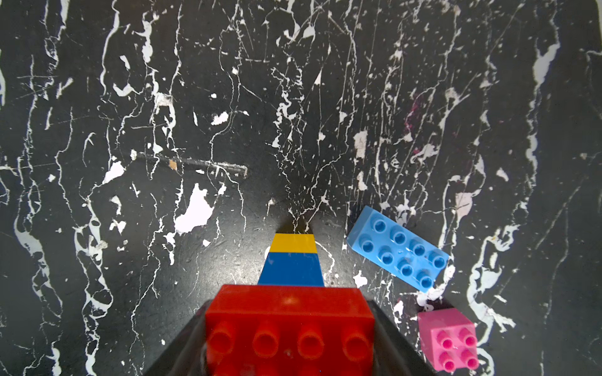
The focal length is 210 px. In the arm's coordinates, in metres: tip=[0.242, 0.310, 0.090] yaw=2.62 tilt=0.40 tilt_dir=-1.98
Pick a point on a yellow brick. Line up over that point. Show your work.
Yellow brick: pixel (293, 243)
Where the gripper would land: (294, 310)
Error right in the picture: about -0.003 m
Error up in the picture: about 0.011 m
Picture right, in the arm's axes = (cos(yaw), sin(yaw)) = (cos(2.62), sin(2.62)) = (-0.867, 0.498)
Picture up, in the arm's axes = (-sin(yaw), cos(yaw)) = (-0.498, -0.867)
Move = error right * picture right + error up * picture up = -0.003 * (-0.867, 0.498) + 0.011 * (-0.498, -0.867) = (-0.003, -0.011) m
Target = tip + move = (0.242, 0.310) + (-0.003, -0.011) = (0.239, 0.299) m
Length of the move = sqrt((-0.003)^2 + (-0.011)^2) = 0.011 m
Lined up to begin with (within 0.02 m)? 0.011 < 0.02, so yes
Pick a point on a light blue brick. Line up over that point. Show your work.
Light blue brick: pixel (398, 249)
Where the gripper would land: (294, 310)
Error right in the picture: about 0.073 m
Error up in the picture: about 0.007 m
Picture right, in the arm's axes = (cos(yaw), sin(yaw)) = (cos(2.62), sin(2.62)) = (-0.867, 0.498)
Picture up, in the arm's axes = (-sin(yaw), cos(yaw)) = (-0.498, -0.867)
Move = error right * picture right + error up * picture up = 0.073 * (-0.867, 0.498) + 0.007 * (-0.498, -0.867) = (-0.067, 0.030) m
Target = tip + move = (0.242, 0.310) + (-0.067, 0.030) = (0.175, 0.340) m
Length of the move = sqrt((-0.067)^2 + 0.030^2) = 0.073 m
Lined up to begin with (within 0.02 m)? 0.073 >= 0.02, so no
